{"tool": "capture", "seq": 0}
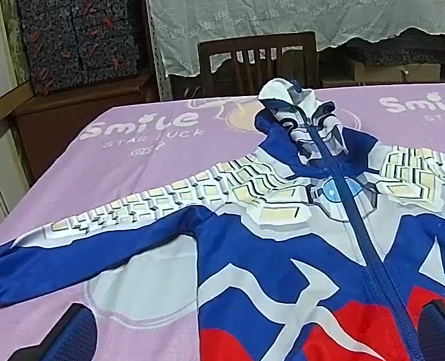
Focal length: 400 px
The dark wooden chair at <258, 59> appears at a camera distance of 112 cm.
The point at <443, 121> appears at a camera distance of 65 cm.
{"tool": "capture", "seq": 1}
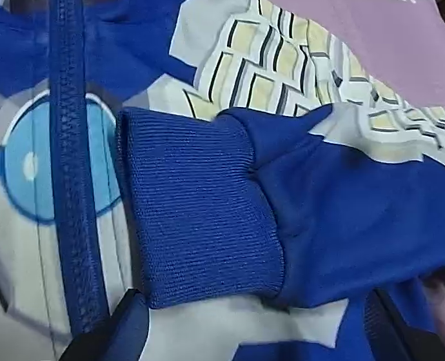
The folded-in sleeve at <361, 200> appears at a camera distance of 18 cm.
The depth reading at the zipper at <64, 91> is 14 cm.
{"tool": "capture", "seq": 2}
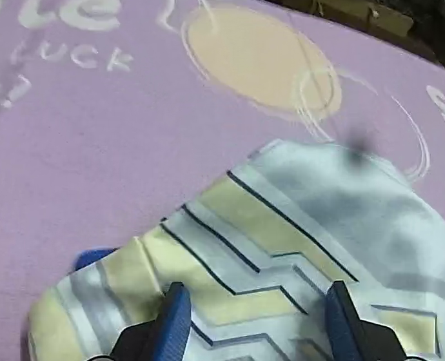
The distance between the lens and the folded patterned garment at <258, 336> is 11 cm.
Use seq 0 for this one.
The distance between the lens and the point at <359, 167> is 51 cm.
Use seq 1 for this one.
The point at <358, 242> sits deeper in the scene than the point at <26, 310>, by 5 cm.
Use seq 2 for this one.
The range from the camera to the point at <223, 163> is 23 cm.
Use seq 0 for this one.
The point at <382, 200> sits 43 cm from the camera.
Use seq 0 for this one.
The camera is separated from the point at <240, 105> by 81 cm.
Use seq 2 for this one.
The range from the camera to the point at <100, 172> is 20 cm.
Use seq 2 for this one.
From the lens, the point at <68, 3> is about 29 cm away.
